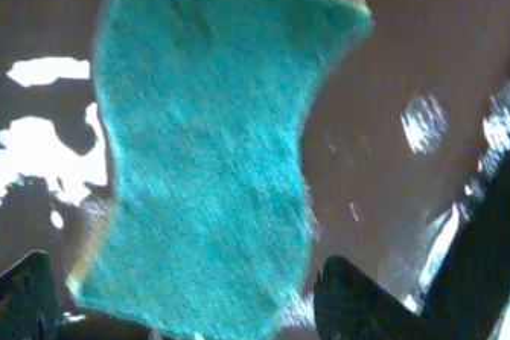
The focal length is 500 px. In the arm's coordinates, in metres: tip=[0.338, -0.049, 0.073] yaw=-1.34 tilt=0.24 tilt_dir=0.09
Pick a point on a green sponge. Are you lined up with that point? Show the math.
Green sponge: at (213, 136)
Going straight down, the gripper lands at: (178, 159)
Gap right in the image: about 0.012 m
Gap up in the image: about 0.008 m
Image right, in the arm's axes = (cos(yaw), sin(yaw)) = (cos(-1.34), sin(-1.34)) = (0.229, -0.973)
Image up, in the arm's axes = (-sin(yaw), cos(yaw)) = (0.973, 0.229)
Move = gap right * image right + gap up * image up = 0.012 * (0.229, -0.973) + 0.008 * (0.973, 0.229) = (0.011, -0.010) m
Target = tip + move = (0.338, -0.049) + (0.011, -0.010) = (0.349, -0.059) m
Distance to move = sqrt(0.011^2 + (-0.010)^2) = 0.015 m
Lined up (within 0.02 m)? 0.015 < 0.02, so yes
